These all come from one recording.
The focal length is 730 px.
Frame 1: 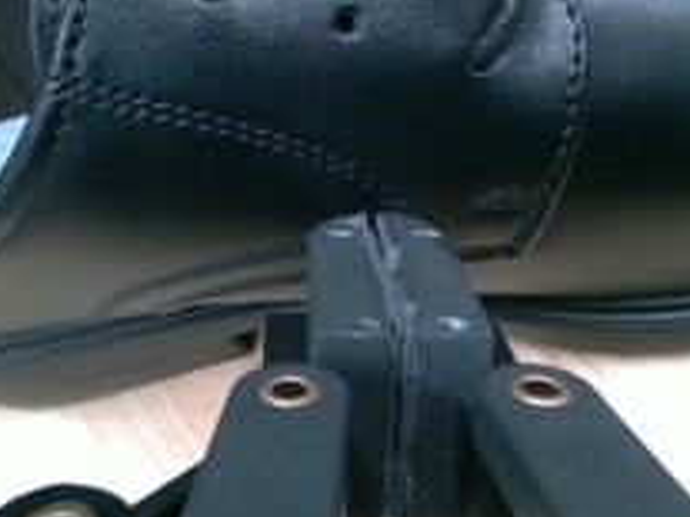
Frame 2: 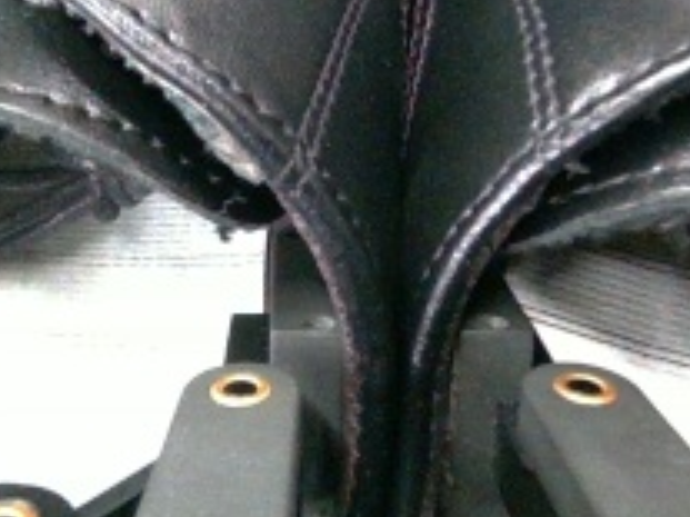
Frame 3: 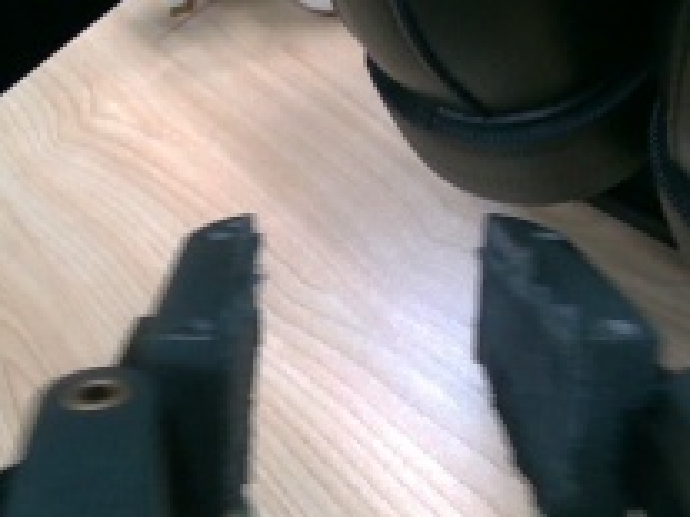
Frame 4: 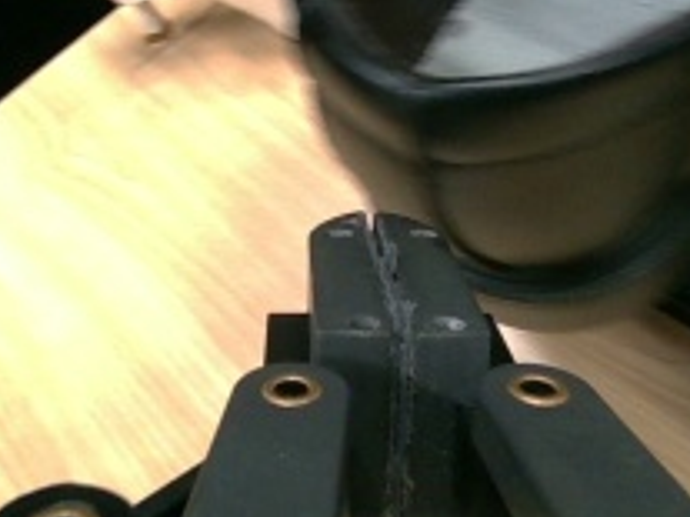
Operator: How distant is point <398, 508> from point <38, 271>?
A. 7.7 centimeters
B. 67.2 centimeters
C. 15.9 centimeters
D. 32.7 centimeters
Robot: D
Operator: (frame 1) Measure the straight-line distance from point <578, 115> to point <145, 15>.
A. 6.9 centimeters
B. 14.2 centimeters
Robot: A
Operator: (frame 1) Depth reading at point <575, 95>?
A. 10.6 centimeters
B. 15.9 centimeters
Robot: A
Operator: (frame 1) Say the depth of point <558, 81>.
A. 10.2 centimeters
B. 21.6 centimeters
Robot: A
